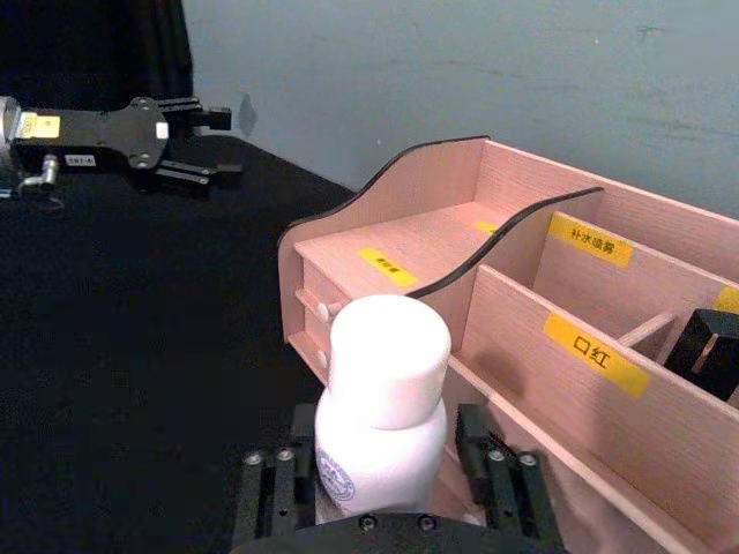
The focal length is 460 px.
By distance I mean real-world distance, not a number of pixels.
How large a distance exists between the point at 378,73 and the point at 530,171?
0.915ft

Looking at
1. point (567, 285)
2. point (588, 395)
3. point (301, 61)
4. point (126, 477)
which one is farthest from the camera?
point (301, 61)

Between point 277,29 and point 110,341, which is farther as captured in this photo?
point 277,29

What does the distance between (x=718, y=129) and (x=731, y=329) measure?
20.7 cm

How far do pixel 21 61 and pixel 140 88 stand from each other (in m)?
0.18

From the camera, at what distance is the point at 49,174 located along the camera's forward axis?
30.2 cm

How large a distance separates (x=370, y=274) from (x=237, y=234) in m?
0.27

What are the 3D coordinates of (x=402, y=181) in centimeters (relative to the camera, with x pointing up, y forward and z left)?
(7.1, 33.9, -2.7)

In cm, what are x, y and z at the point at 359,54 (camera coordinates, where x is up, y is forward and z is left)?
(27.1, 55.0, 0.9)

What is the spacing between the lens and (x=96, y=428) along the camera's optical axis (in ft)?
0.90

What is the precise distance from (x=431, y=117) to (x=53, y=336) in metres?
0.41

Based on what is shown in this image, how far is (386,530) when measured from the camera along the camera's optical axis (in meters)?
0.10

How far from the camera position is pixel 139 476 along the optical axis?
24.8 cm

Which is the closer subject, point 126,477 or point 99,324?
point 126,477

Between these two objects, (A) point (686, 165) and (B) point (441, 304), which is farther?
(A) point (686, 165)

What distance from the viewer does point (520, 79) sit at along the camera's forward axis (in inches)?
16.07

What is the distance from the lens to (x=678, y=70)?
1.047 feet

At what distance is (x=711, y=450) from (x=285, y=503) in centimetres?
16.1

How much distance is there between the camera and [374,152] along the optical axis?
1.925 ft

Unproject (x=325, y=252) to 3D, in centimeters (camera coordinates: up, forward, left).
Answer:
(1.6, 30.0, 2.7)

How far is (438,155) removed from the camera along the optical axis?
0.35m

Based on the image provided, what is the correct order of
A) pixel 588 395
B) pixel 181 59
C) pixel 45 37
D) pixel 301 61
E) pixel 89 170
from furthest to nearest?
pixel 181 59 > pixel 45 37 > pixel 301 61 > pixel 89 170 > pixel 588 395

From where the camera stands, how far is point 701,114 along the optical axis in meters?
0.32
